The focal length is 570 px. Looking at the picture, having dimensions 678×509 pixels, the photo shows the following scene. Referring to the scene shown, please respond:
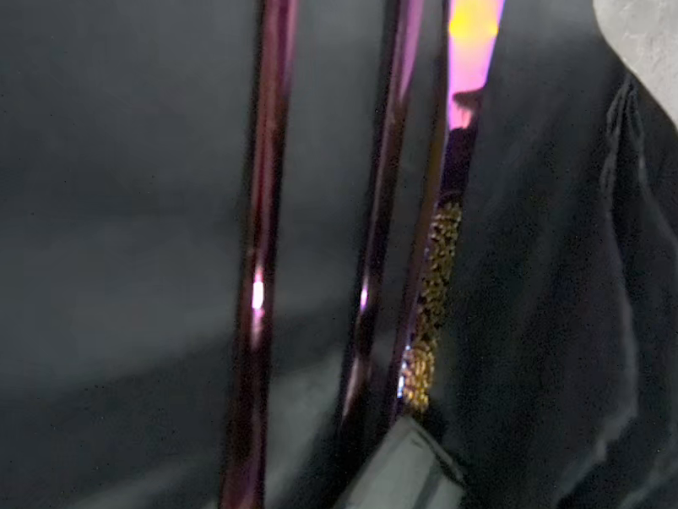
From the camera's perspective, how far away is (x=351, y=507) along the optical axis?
116mm

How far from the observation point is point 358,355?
118 millimetres

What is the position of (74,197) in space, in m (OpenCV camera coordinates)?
(-0.031, -0.007, 0.077)

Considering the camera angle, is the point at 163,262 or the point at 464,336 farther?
the point at 464,336

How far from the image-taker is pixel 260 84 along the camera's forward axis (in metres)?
0.09

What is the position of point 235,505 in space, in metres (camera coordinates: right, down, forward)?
(-0.018, 0.043, 0.111)

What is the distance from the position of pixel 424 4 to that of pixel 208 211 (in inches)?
2.02

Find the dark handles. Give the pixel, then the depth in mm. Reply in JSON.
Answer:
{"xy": [263, 176], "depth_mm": 91}

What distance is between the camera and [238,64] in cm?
8.3

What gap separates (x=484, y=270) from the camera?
137 millimetres

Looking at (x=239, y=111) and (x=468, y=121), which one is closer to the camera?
(x=239, y=111)

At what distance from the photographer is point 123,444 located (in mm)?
93

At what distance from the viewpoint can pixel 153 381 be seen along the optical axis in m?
0.09

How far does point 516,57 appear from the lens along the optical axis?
0.401ft

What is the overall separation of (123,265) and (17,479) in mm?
29

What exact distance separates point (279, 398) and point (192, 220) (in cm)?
3.9

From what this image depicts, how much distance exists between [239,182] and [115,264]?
2.0 centimetres

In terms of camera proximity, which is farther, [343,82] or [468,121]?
[468,121]
